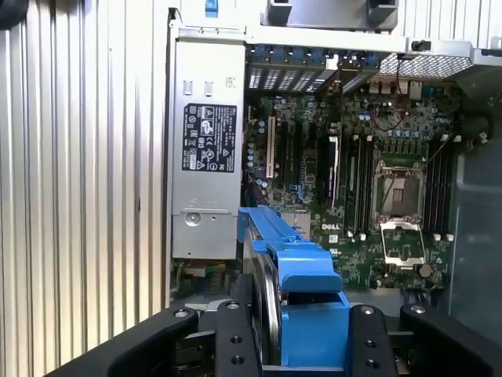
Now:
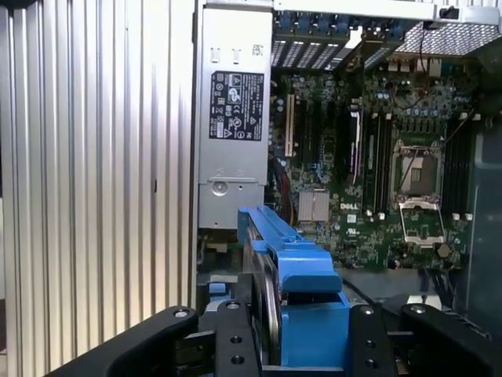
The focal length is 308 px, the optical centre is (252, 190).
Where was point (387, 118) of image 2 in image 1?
[368, 139]
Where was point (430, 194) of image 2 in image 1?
[411, 214]
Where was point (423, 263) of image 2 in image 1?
[405, 283]
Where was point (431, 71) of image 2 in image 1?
[412, 93]
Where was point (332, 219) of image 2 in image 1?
[313, 239]
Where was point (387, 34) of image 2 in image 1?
[362, 63]
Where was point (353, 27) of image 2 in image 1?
[329, 55]
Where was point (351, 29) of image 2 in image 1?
[327, 57]
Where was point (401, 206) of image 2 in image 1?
[383, 226]
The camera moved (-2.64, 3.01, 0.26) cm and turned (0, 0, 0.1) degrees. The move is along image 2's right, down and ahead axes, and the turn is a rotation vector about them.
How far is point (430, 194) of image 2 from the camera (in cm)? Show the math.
Match in image 1: (411, 214)
Lens distortion: small
Corrected for the turn = (411, 214) rotated by (0, 0, -0.1) degrees = (411, 214)
Parallax in y = 214 − 194 = 20 px
Pixels from centre = 214 − 190 = 24 px
Depth = (focal length × move down − pixels from centre × move ahead) ÷ parallax = (308 × 3.01 − 24 × 0.26) ÷ 20 = (927.08 − 6.24) ÷ 20 = 920.84 ÷ 20 = 46.0 cm
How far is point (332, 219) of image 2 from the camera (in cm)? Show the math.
Match in image 1: (313, 239)
Lens distortion: small
Corrected for the turn = (313, 239) rotated by (0, 0, -0.1) degrees = (313, 239)
Parallax in y = 239 − 219 = 20 px
Pixels from centre = 239 − 190 = 49 px
Depth = (focal length × move down − pixels from centre × move ahead) ÷ parallax = (308 × 3.01 − 49 × 0.26) ÷ 20 = (927.08 − 12.74) ÷ 20 = 914.34 ÷ 20 = 45.7 cm
